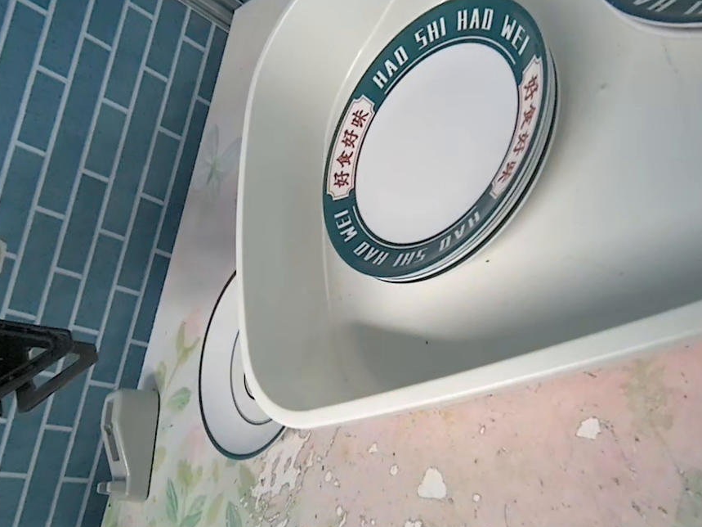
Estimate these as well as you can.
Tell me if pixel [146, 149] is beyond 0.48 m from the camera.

yes

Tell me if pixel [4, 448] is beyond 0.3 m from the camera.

yes

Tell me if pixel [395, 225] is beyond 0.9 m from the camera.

no

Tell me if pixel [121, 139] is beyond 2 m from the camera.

no

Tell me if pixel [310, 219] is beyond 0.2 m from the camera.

yes

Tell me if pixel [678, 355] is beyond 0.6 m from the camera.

no

